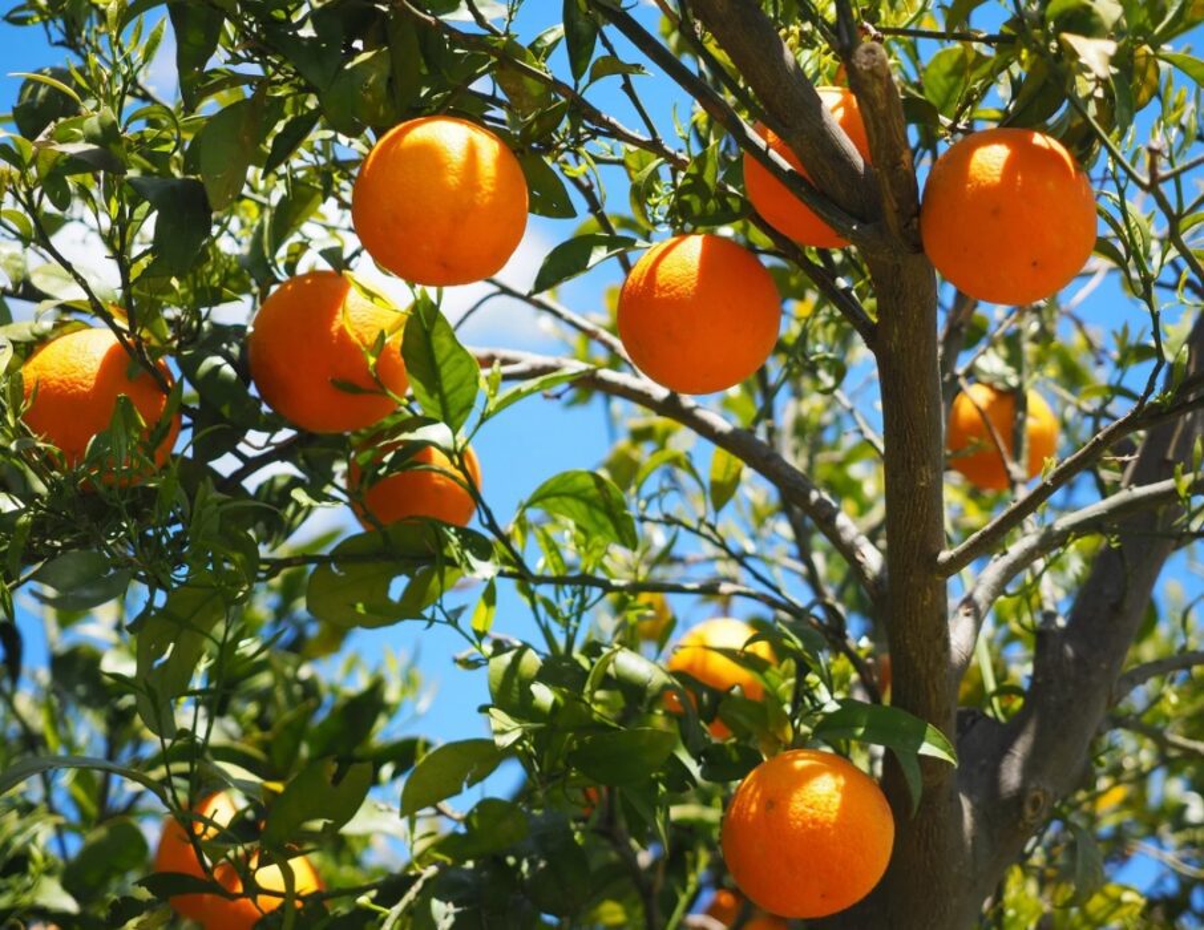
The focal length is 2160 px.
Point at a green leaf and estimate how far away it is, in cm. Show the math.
Position in the image: (386, 565)
Opposite edges: (306, 603), (487, 540)
Span in pixels = √((487 - 306)² + (603 - 540)²) = 192 px
Real span ≈ 9.1 cm
Depth = focal length · real span / span in pixels = 2160 · 9.1 / 192 = 102.4 cm
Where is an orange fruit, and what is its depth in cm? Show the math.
Position in the image: (440, 202)
Opposite edges: (355, 186), (525, 218)
Span in pixels = √((525 - 355)² + (218 - 186)²) = 173 px
Real span ≈ 7.3 cm
Depth = focal length · real span / span in pixels = 2160 · 7.3 / 173 = 91.1 cm
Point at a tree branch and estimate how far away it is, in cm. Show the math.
Position in the image: (723, 440)
Opposite edges: (480, 348), (883, 563)
Span in pixels = √((883 - 480)² + (563 - 348)²) = 457 px
Real span ≈ 23.6 cm
Depth = focal length · real span / span in pixels = 2160 · 23.6 / 457 = 111.5 cm
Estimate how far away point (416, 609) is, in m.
1.013
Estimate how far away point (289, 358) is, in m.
1.009
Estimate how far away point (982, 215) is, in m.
0.857
